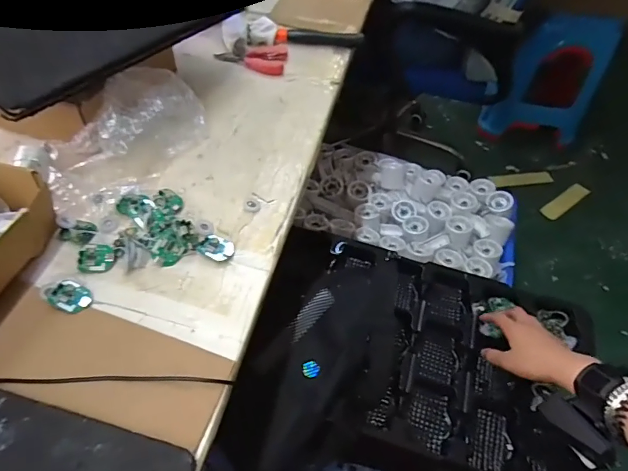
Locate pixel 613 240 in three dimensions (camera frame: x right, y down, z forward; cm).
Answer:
(98.7, 1.7, 146.5)

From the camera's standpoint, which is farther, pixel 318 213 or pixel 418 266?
pixel 318 213

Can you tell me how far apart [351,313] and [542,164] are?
138.8 cm

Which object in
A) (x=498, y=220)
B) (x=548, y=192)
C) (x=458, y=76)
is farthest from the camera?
(x=548, y=192)

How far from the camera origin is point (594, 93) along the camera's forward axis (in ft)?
5.323

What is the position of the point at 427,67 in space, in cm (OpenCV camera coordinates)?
(30.6, -45.6, 117.1)

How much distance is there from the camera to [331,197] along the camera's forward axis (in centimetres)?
105.2

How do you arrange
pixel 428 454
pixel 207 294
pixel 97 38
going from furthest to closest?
pixel 428 454, pixel 97 38, pixel 207 294

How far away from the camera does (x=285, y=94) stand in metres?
0.620

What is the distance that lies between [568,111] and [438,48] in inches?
33.19

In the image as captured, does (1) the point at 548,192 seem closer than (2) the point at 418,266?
No

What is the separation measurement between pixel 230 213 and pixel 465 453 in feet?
1.338

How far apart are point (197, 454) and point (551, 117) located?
180.8 cm

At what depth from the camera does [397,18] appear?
1087 millimetres

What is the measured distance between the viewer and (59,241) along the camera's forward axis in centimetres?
43.2

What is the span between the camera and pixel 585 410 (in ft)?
1.457

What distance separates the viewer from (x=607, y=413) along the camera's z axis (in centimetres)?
42.2

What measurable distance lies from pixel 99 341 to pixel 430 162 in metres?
1.356

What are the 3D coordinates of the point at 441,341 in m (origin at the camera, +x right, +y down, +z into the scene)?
(0.186, 0.157, 0.639)

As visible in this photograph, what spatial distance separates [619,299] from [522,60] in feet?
2.860

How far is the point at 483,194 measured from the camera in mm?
1066

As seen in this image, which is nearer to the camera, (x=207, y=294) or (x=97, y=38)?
(x=207, y=294)

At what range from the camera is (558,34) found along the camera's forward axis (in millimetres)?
1467
